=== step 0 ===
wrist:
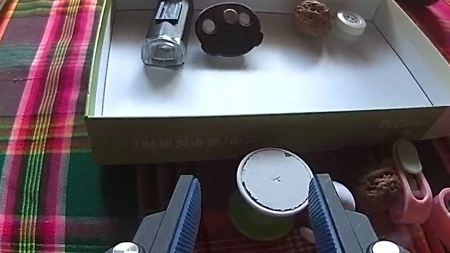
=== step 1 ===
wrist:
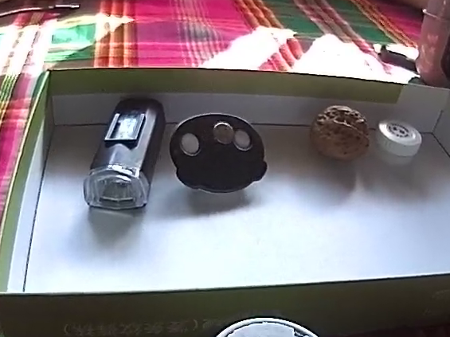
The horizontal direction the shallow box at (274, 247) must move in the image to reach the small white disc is right.
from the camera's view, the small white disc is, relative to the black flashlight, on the right.
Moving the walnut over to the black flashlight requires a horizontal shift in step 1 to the left.
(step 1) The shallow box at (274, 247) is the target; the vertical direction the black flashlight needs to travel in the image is down.
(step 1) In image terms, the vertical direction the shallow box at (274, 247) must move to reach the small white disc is up.
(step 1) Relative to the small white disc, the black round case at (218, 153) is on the left in the image.
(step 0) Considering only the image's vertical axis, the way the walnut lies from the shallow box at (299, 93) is up.
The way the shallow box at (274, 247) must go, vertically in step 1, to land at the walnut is up.
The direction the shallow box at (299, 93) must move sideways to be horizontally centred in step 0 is left.
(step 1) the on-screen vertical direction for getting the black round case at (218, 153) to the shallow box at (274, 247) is down
